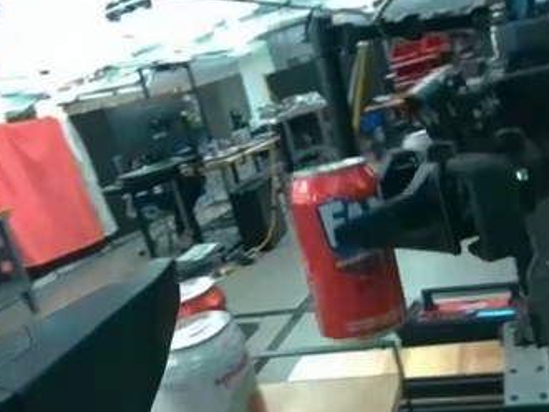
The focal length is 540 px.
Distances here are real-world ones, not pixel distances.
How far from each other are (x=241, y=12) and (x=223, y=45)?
1.238ft

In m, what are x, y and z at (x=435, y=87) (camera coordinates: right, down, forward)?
(0.111, -0.082, 0.361)

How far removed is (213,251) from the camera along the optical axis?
4.25 meters

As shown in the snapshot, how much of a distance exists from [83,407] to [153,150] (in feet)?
14.18

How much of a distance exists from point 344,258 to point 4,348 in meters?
0.30

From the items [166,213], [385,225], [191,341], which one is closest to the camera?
[385,225]

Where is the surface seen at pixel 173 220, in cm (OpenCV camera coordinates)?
(-83.3, 11.4, 454.7)

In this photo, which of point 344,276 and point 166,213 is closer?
point 344,276

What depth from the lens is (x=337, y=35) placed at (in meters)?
1.06

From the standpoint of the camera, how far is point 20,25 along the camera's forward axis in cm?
507.3

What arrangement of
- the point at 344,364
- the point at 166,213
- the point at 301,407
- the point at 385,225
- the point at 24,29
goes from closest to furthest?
the point at 385,225 → the point at 301,407 → the point at 344,364 → the point at 166,213 → the point at 24,29

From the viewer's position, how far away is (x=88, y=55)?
5337mm

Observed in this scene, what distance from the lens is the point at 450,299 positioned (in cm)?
177.1

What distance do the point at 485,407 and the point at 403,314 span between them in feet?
1.01

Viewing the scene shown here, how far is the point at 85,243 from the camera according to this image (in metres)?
5.33

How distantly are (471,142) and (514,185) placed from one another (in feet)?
0.26

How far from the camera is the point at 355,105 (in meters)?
1.12

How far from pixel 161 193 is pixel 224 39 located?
1.93 m

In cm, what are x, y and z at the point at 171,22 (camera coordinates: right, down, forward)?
(-101.1, -181.6, 533.5)

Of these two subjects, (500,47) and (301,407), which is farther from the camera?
(301,407)

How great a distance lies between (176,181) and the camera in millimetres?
4326

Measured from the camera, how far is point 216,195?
16.140ft

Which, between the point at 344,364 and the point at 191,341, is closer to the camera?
the point at 191,341
